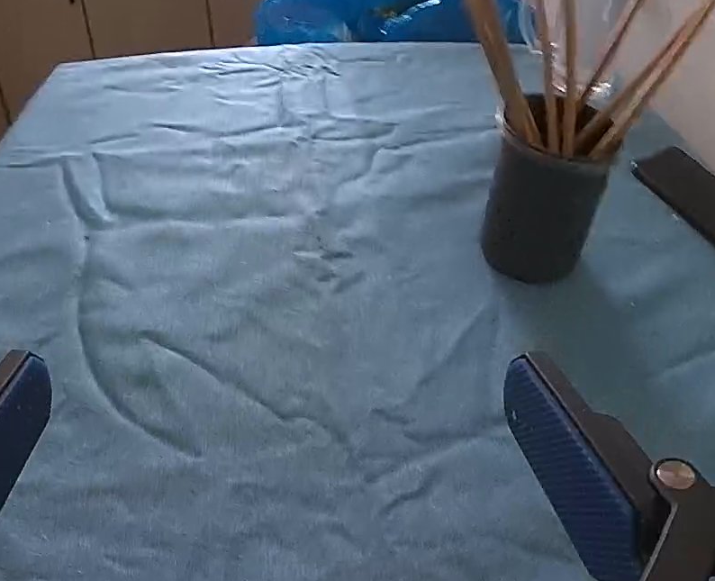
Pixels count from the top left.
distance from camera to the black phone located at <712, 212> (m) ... 0.41
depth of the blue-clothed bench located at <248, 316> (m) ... 0.33
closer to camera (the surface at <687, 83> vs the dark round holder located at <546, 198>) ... dark round holder located at <546, 198>
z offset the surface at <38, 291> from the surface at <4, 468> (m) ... 0.24
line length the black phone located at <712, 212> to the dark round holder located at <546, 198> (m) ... 0.23
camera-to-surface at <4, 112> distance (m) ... 1.46
